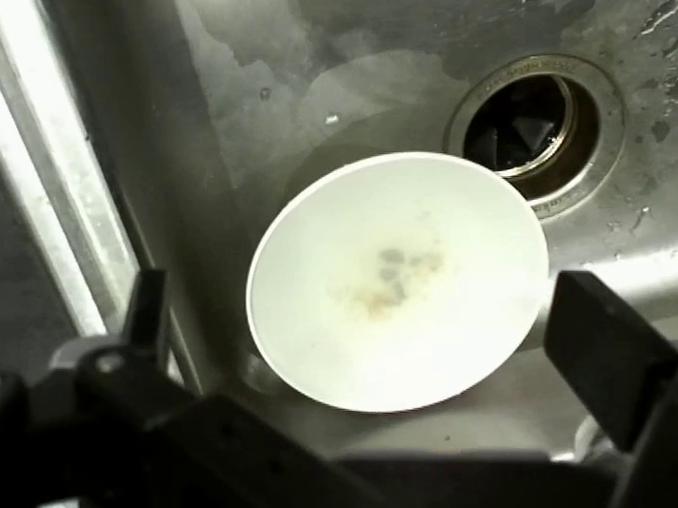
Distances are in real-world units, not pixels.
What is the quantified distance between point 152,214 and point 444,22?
0.206 m

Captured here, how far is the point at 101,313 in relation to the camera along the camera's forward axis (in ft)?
1.065

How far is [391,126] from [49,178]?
0.231m

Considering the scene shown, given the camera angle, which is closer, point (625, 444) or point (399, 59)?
point (625, 444)

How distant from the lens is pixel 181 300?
37.3 cm

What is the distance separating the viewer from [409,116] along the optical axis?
1.468 feet

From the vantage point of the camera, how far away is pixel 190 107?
412 mm

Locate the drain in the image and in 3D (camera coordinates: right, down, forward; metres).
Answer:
(536, 128), at (0.137, -0.089, 0.516)

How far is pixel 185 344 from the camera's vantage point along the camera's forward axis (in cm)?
35.7

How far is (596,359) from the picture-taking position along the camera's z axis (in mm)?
151

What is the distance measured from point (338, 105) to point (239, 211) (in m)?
0.094

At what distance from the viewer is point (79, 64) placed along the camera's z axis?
280mm

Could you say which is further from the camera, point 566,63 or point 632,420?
point 566,63

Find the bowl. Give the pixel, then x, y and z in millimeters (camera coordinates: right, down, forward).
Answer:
(396,283), at (36, 19, 467)

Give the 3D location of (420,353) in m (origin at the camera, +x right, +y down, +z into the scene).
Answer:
(0.052, 0.065, 0.472)

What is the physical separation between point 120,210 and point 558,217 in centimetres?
31.9

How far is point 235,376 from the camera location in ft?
1.591

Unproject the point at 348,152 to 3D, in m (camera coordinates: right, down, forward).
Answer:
(0.006, -0.065, 0.451)

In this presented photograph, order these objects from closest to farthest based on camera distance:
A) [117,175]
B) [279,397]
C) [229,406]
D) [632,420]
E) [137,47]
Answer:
[229,406]
[632,420]
[117,175]
[137,47]
[279,397]
